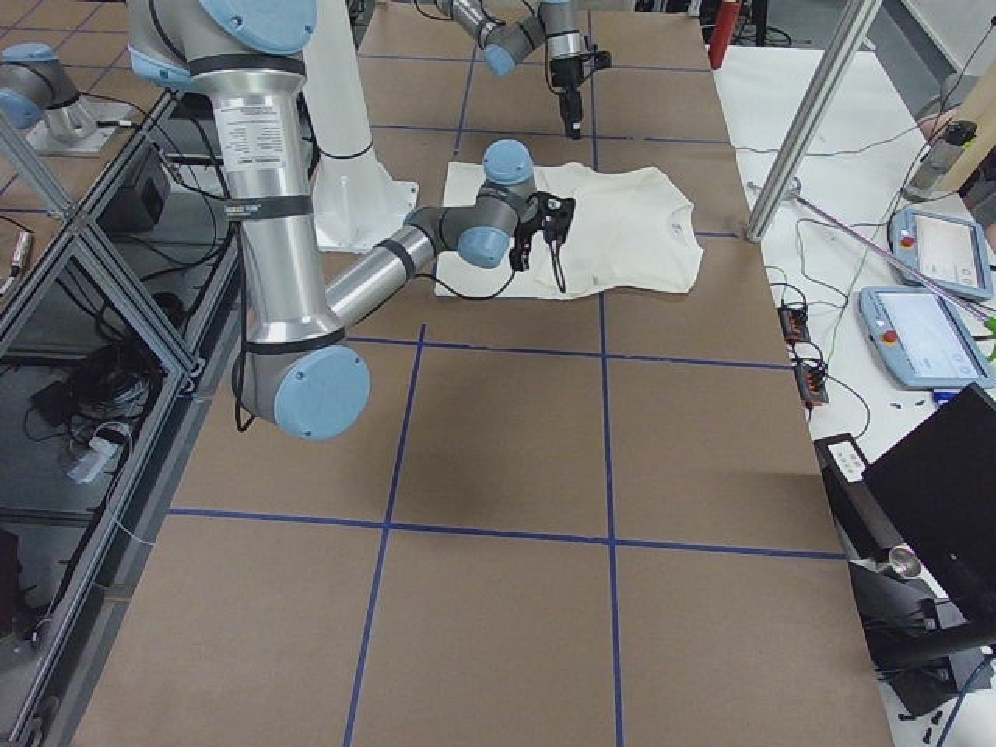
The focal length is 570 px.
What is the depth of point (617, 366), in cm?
122.3
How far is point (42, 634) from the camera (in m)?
1.57
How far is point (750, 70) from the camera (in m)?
2.12
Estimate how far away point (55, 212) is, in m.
1.50
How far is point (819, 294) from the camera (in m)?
1.48
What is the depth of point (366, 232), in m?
1.43
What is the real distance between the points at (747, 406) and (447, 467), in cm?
61.7
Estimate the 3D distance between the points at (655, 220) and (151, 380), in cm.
177.6
